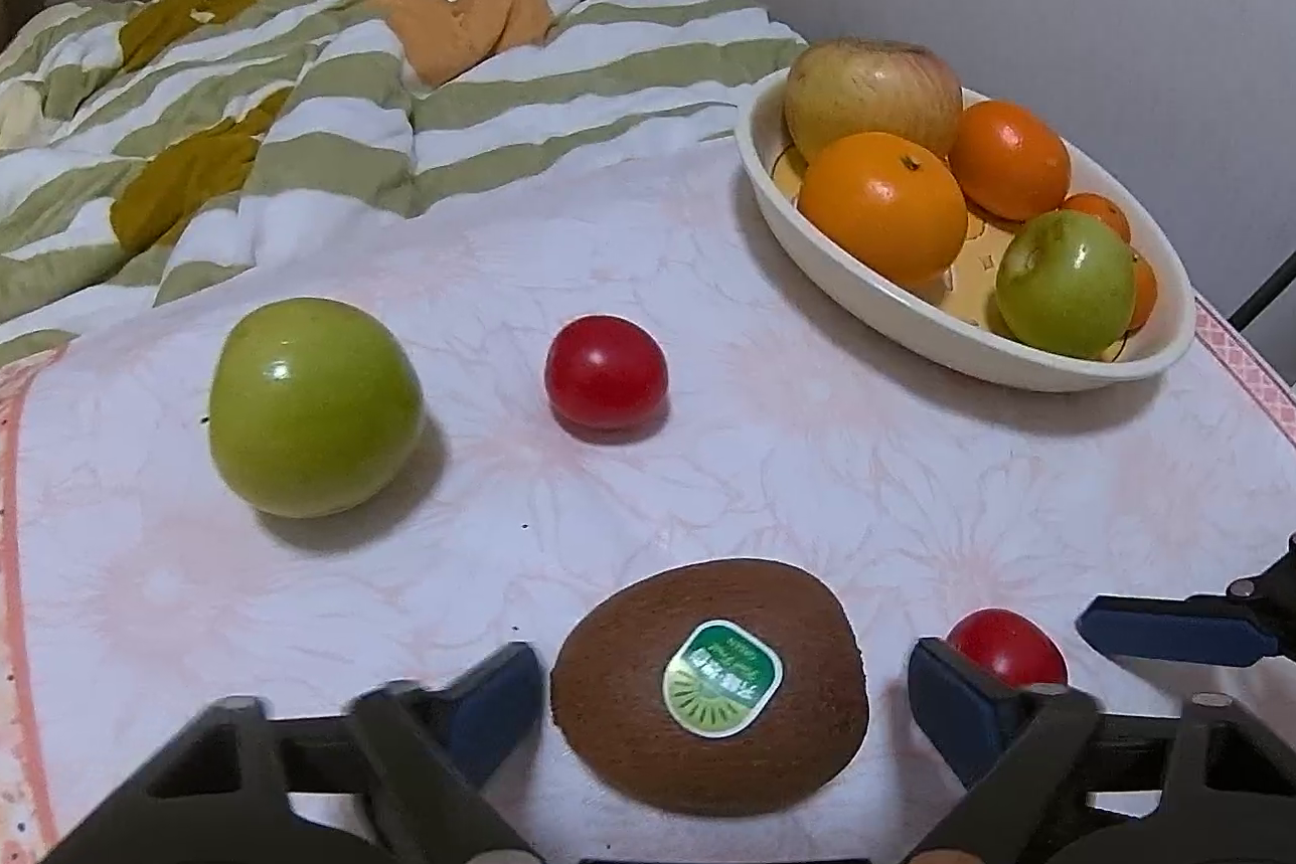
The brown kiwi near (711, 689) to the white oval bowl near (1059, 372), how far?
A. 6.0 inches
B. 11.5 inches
A
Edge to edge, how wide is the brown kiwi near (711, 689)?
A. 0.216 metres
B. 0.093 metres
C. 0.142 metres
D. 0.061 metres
D
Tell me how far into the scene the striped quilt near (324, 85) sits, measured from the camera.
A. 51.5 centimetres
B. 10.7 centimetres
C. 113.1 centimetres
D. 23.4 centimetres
A
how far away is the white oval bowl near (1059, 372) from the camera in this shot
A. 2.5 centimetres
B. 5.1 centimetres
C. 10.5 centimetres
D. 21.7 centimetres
D
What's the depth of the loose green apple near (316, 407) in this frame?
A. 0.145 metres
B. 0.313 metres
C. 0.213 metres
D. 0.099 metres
A
